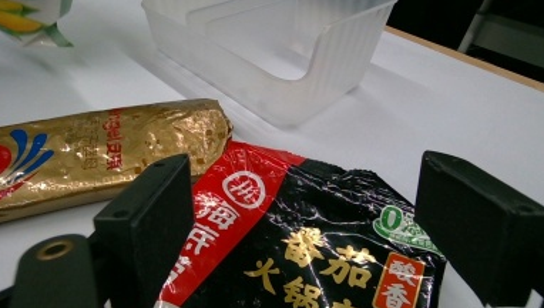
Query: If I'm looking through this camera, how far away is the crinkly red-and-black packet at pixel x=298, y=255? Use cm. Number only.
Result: 16.2
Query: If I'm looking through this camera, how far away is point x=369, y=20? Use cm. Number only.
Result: 24.6
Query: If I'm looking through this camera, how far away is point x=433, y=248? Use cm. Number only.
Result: 15.7
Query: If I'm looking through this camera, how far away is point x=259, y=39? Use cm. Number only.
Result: 33.7
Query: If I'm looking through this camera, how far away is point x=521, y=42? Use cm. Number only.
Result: 134.9
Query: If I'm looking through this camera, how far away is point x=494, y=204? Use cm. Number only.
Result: 6.3
